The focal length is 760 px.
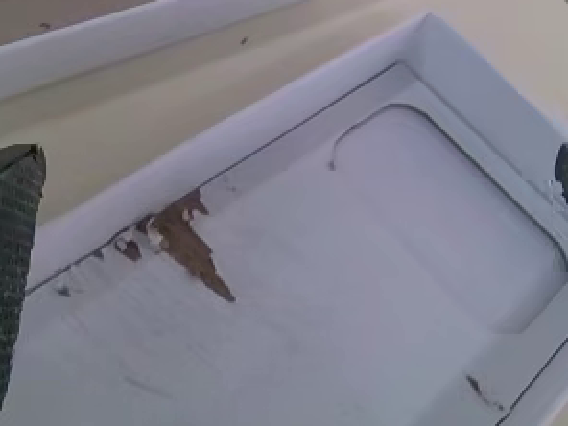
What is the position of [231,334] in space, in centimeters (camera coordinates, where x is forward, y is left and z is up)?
(18.7, 1.3, -2.9)

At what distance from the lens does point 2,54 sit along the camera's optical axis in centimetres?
18.2

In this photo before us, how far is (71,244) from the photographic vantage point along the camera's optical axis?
0.177 m

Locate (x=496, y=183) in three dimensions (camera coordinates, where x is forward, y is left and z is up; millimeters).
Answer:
(240, -66, 10)

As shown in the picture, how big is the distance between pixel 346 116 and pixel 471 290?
0.206 feet

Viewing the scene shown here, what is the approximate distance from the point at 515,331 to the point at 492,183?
4.8cm

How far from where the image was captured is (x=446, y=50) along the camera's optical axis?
239mm

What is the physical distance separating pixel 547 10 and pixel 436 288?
0.484 ft

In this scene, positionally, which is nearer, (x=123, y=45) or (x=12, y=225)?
(x=12, y=225)

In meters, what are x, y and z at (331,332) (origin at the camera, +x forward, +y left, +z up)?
(0.197, -0.012, -0.030)

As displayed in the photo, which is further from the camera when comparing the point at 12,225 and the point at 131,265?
the point at 131,265

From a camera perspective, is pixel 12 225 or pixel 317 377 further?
pixel 317 377

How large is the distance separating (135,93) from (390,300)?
0.092 m

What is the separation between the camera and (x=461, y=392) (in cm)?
20.1

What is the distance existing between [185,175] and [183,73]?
0.044 meters

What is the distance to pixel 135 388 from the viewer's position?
0.569 feet

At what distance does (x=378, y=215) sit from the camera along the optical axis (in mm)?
220

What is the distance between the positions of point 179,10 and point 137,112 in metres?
0.033

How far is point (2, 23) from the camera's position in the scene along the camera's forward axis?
210mm

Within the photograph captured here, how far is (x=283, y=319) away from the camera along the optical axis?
0.638 feet

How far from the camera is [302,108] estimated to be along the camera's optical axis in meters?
0.221
